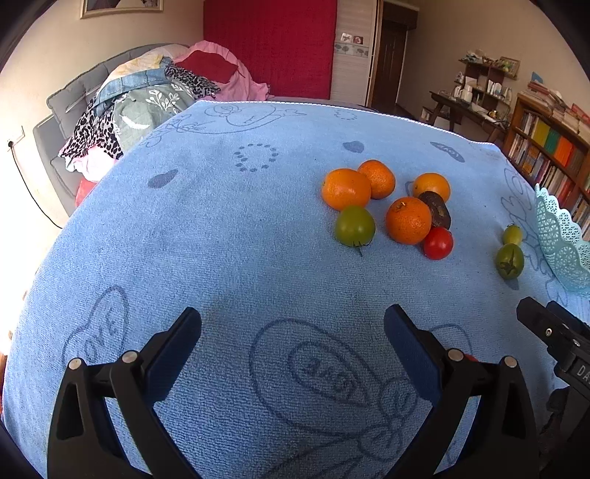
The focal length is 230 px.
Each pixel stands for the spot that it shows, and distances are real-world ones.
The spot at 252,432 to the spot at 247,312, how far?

around 68 millimetres

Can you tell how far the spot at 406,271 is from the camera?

around 152 millimetres

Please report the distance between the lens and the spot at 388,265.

around 155 millimetres

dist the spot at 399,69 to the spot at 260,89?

around 4240 millimetres

